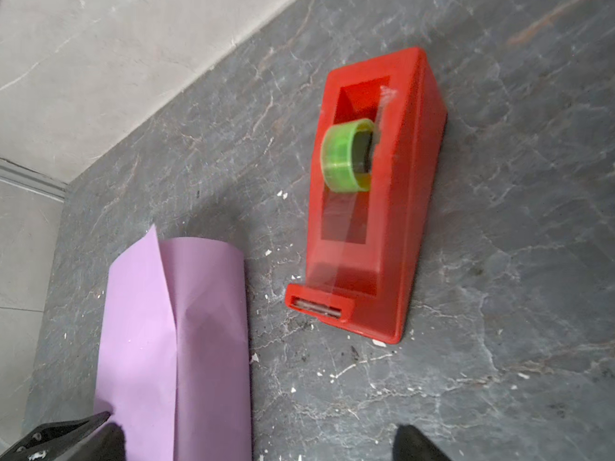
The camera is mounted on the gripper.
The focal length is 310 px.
move needed by the fingertips to reach the green tape roll, gripper frame
Answer in mm. Answer in JSON. Count right and up and forward as positive.
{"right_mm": 49, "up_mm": 58, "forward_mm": 114}

